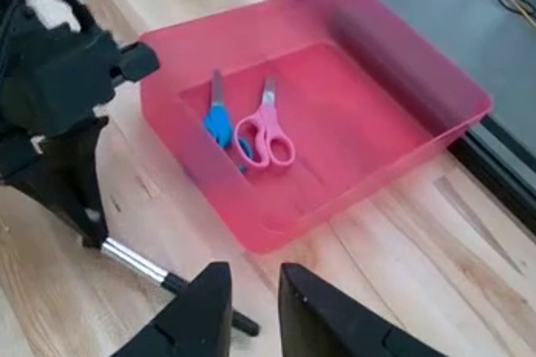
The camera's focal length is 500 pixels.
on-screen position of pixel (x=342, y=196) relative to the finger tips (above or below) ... above
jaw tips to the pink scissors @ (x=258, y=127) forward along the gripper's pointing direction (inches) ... 12.9
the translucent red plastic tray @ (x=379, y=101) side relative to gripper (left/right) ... right
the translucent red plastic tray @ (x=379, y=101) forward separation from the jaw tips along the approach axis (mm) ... 403
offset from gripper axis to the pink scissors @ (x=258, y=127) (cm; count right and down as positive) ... +3.1, +4.0
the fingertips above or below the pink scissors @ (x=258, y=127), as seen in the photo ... below
